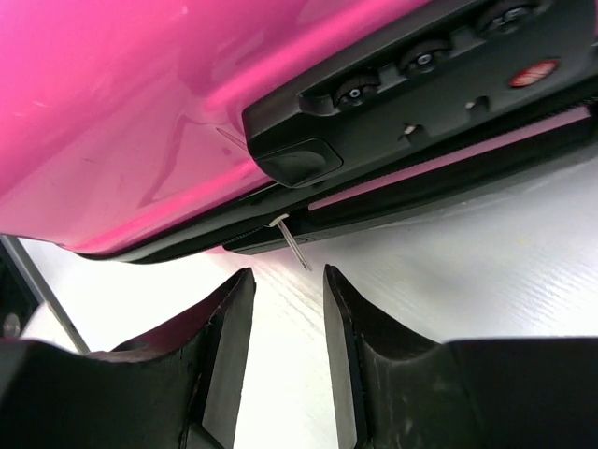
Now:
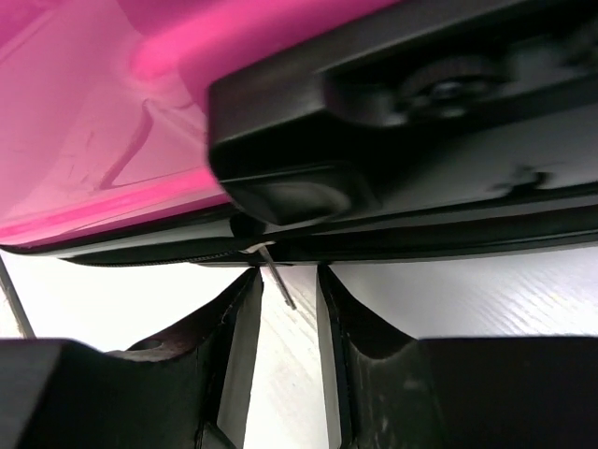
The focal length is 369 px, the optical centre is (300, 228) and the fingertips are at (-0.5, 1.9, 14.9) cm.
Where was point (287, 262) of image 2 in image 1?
[301, 236]
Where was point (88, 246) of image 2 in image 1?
[148, 245]
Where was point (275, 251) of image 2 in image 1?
[289, 226]
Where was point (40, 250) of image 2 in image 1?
[114, 255]
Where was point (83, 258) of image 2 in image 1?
[145, 258]
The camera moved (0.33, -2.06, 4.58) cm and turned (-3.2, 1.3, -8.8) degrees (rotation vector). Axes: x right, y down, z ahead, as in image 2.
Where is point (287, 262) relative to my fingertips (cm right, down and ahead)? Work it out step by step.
Match in image 1: (301, 236)
Lens distortion: small
Without the rotation = (301, 236) rotated by (3.2, -1.3, 8.8) degrees = (293, 215)
Disparity in y = 215 − 262 = -47 px
Pixels from centre = 215 − 228 = -13 px
Depth = (focal length × move down − pixels from centre × move ahead) / disparity = (369 × (-2.06) − (-13) × 4.58) / (-47) = (-760.14 − (-59.54)) / (-47) = -700.6 / (-47) = 14.9 cm
Right of the camera = (x − centre x) × depth / focal length = (287 − 300) × 14.9 / 369 = -0.5 cm
Down from the camera = (y − centre y) × depth / focal length = (262 − 228) × 14.9 / 369 = 1.4 cm
Offset = (right, down, depth) − fingertips = (-0.5, 1.4, 14.9) − (-0.5, 1.9, 14.9) = (0.0, -0.5, 0.0) cm
Between the fingers? yes
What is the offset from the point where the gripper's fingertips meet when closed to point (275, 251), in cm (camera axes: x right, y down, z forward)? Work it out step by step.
Match in image 1: (289, 226)
Lens distortion: small
Without the rotation = (289, 226) rotated by (3.2, -1.3, 8.8) degrees = (283, 203)
Disparity in y = 203 − 251 = -48 px
Pixels from centre = 203 − 228 = -25 px
Depth = (focal length × move down − pixels from centre × move ahead) / disparity = (369 × (-2.06) − (-25) × 4.58) / (-48) = (-760.14 − (-114.5)) / (-48) = -645.64 / (-48) = 13.5 cm
Right of the camera = (x − centre x) × depth / focal length = (275 − 300) × 13.5 / 369 = -0.9 cm
Down from the camera = (y − centre y) × depth / focal length = (251 − 228) × 13.5 / 369 = 0.8 cm
Offset = (right, down, depth) − fingertips = (-0.9, 0.8, 13.5) − (-0.5, 1.9, 14.9) = (-0.4, -1.1, -1.4) cm
Between the fingers? maybe
